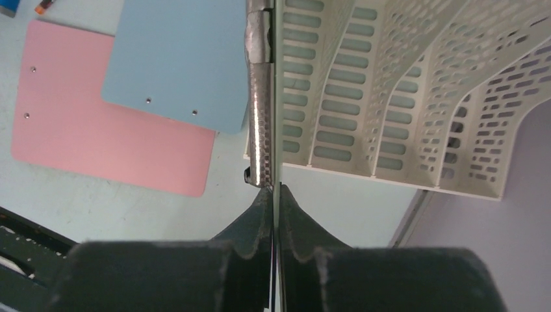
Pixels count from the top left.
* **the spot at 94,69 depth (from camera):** 43 cm
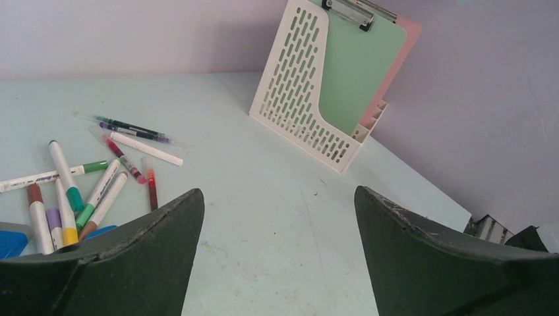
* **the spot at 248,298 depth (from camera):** 35 cm
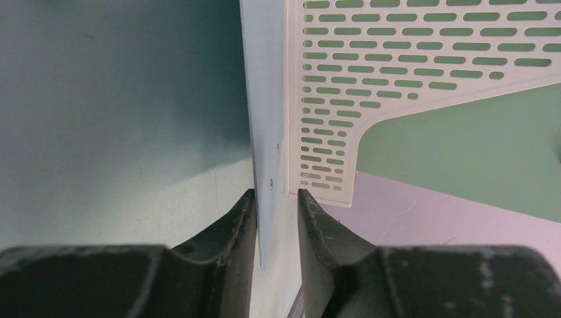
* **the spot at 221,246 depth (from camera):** 8 cm
